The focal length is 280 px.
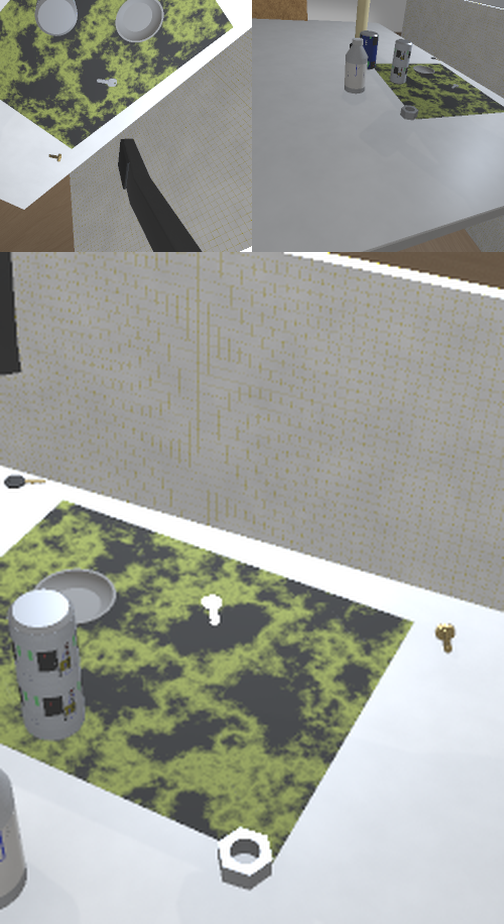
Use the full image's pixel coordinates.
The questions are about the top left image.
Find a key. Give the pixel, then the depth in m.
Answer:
(108, 82), 0.548 m

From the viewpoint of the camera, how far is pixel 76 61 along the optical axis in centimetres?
50.5

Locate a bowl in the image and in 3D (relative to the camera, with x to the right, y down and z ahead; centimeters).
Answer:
[139,18], at (2.0, -18.8, 47.8)

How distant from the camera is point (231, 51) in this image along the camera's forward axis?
0.834m

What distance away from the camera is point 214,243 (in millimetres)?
617

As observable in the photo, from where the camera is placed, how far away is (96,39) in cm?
48.8

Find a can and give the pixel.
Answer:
(56, 6)

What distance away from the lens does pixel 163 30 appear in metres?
0.509
